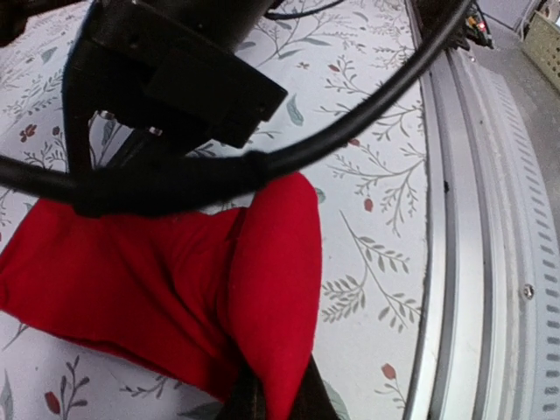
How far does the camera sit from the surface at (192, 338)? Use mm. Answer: 100 millimeters
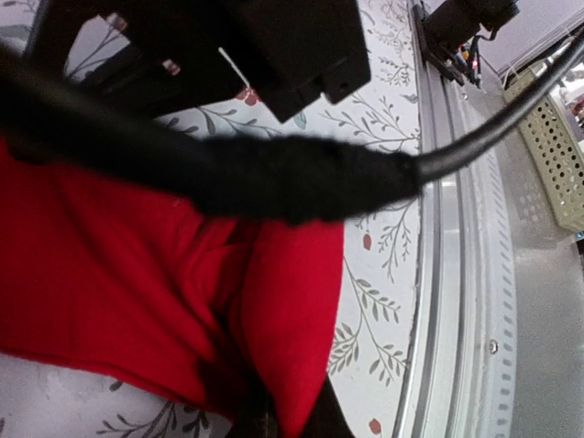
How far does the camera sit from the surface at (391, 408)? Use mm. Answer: 120 millimeters
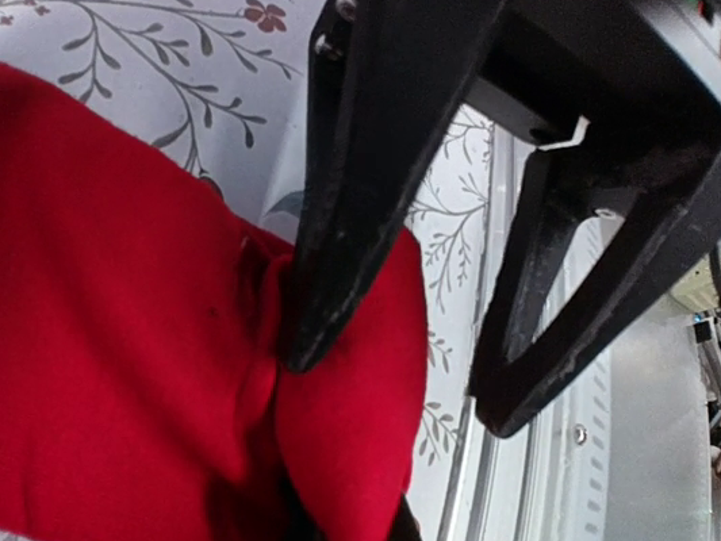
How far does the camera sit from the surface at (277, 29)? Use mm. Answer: 142 millimeters
